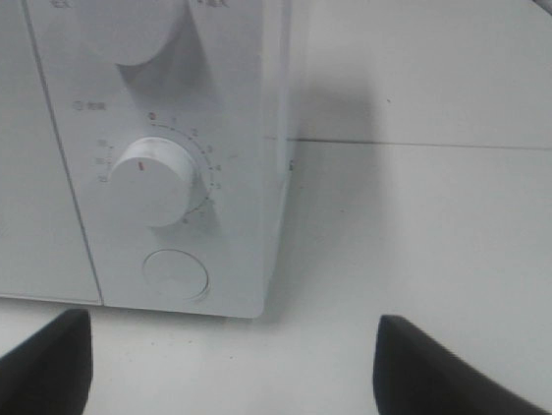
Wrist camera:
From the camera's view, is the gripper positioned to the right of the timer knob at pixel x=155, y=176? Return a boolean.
True

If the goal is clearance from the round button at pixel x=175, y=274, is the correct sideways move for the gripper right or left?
Right.

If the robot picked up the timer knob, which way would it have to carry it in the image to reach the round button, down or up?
Down.

